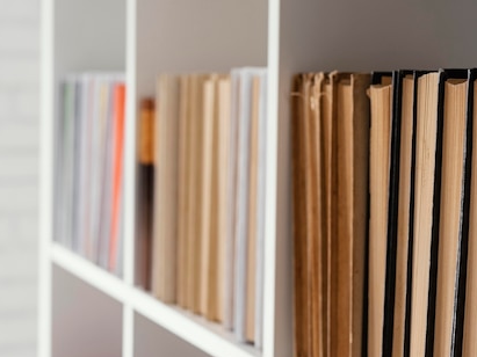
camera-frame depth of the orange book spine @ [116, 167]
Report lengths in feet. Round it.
About 5ft.
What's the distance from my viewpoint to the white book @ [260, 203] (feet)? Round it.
About 4ft.
